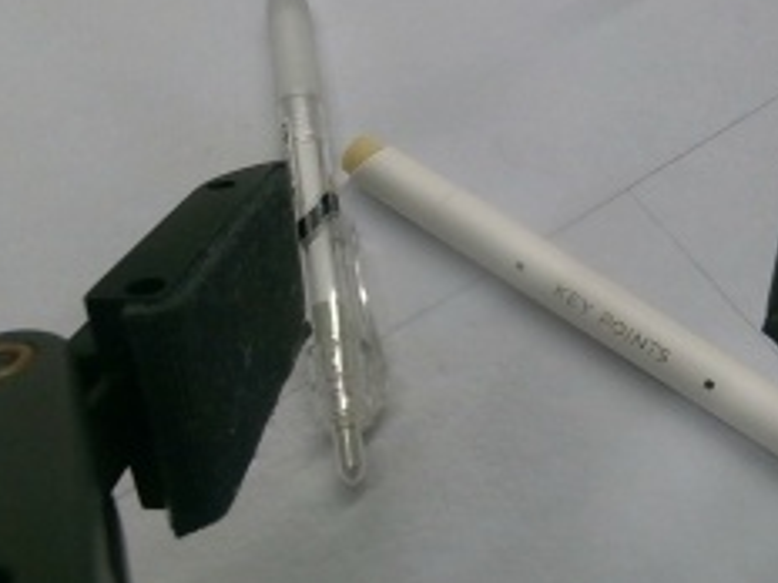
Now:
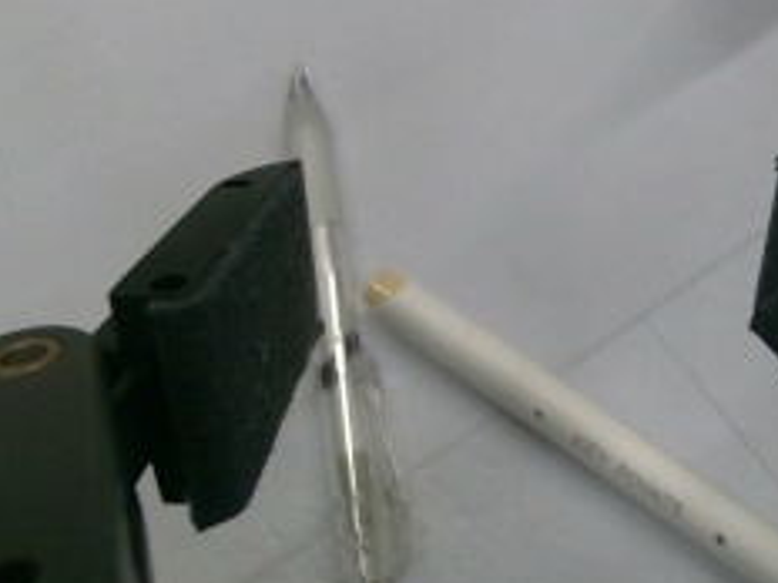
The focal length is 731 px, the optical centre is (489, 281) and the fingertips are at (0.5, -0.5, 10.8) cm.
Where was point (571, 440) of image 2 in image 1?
[556, 293]
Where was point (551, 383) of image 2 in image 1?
[538, 246]
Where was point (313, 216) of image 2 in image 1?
[293, 91]
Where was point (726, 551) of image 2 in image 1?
[713, 396]
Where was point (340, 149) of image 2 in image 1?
[322, 36]
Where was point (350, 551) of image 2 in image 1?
[323, 394]
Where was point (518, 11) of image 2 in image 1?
out of view
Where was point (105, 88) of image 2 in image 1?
out of view
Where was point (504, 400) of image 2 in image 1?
[487, 256]
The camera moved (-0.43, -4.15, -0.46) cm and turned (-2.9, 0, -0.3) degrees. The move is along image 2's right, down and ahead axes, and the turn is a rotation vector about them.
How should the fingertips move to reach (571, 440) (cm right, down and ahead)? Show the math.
In image 1: (556, 293)
Lens distortion: small
Without the rotation = (556, 293) rotated by (2.9, 0, 0.3) degrees = (556, 256)
Disparity in y = 256 - 440 = -184 px
Pixels from centre = 256 - 281 = -25 px
Depth = (focal length · move down - pixels from centre · move ahead) / disparity = (731 · (-4.15) - (-25) · (-0.46)) / (-184) = (-3033.65 - 11.5) / (-184) = -3045.15 / (-184) = 16.5 cm
Right of the camera = (x - centre x) · depth / focal length = (571 - 489) · 16.5 / 731 = 1.9 cm
Down from the camera = (y - centre y) · depth / focal length = (440 - 281) · 16.5 / 731 = 3.6 cm
From the fingertips = (right, down, depth) - fingertips = (1.9, 3.6, 16.5) - (0.5, -0.5, 10.8) = (1.4, 4.1, 5.7) cm
If I closed now, would that point be between the fingertips? no
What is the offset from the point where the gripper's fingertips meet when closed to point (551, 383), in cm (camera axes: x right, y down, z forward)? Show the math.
In image 1: (538, 246)
Lens distortion: small
Without the rotation = (538, 246) rotated by (2.9, 0, 0.3) degrees = (538, 209)
Disparity in y = 209 - 383 = -174 px
Pixels from centre = 209 - 281 = -72 px
Depth = (focal length · move down - pixels from centre · move ahead) / disparity = (731 · (-4.15) - (-72) · (-0.46)) / (-174) = (-3033.65 - 33.12) / (-174) = -3066.77 / (-174) = 17.6 cm
Right of the camera = (x - centre x) · depth / focal length = (551 - 489) · 17.6 / 731 = 1.5 cm
Down from the camera = (y - centre y) · depth / focal length = (383 - 281) · 17.6 / 731 = 2.5 cm
From the fingertips = (right, down, depth) - fingertips = (1.5, 2.5, 17.6) - (0.5, -0.5, 10.8) = (1.0, 3.0, 6.8) cm
If I closed now, would that point be between the fingertips? no
